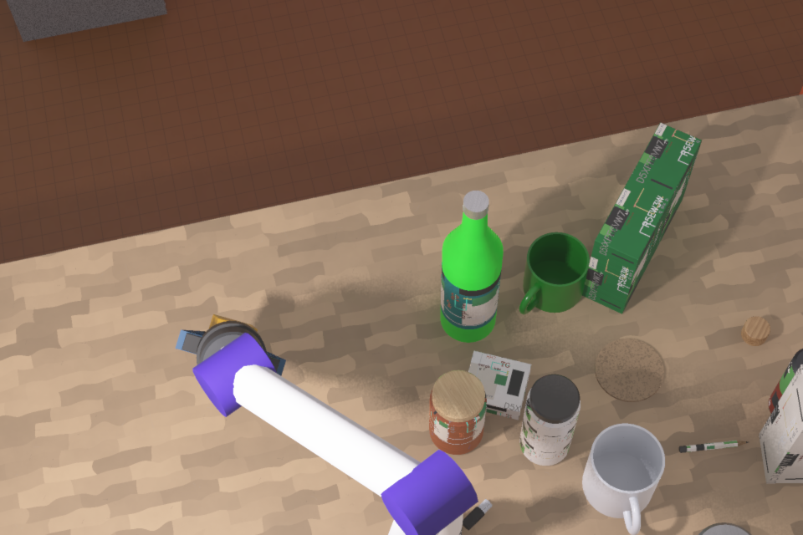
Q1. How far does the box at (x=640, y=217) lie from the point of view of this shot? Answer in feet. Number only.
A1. 5.5

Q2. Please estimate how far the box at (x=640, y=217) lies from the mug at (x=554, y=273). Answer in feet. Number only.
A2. 0.6

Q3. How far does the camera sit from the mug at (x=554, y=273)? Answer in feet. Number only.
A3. 6.0

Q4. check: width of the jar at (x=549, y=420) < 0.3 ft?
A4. Yes

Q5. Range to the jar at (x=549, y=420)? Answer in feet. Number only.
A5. 5.1

